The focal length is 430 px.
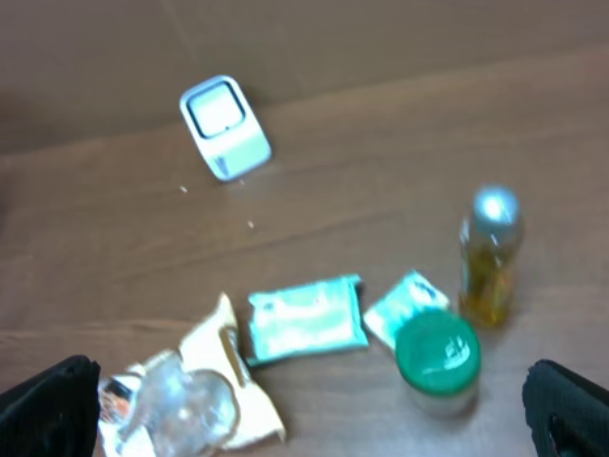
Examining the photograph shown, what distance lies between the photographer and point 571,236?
16.92 inches

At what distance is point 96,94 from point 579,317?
774mm

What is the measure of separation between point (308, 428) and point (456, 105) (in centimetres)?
45.7

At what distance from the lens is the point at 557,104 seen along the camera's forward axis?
534mm

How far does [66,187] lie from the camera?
738 millimetres

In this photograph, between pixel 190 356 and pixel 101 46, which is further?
pixel 101 46

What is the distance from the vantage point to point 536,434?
0.089 m

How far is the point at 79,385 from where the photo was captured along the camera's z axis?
0.293ft

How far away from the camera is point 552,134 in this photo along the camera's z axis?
0.509 meters

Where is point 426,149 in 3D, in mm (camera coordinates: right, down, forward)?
(162, -104, 556)

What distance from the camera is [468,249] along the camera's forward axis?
0.330 meters

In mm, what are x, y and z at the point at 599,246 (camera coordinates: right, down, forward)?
(299, 19, 415)

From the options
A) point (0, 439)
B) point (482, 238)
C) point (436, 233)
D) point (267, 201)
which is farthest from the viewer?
point (267, 201)

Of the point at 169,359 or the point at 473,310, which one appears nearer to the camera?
the point at 473,310

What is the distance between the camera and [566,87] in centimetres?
54.6

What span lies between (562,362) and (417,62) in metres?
0.448

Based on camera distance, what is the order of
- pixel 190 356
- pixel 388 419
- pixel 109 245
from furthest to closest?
1. pixel 109 245
2. pixel 190 356
3. pixel 388 419

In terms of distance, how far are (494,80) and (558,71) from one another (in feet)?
0.274

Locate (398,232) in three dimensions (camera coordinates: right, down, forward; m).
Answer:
(0.111, 0.005, 0.495)

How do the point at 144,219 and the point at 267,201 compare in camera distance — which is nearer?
the point at 267,201

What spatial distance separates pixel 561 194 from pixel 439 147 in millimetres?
158

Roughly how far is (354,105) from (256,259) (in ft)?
0.948

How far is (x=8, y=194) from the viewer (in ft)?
2.554
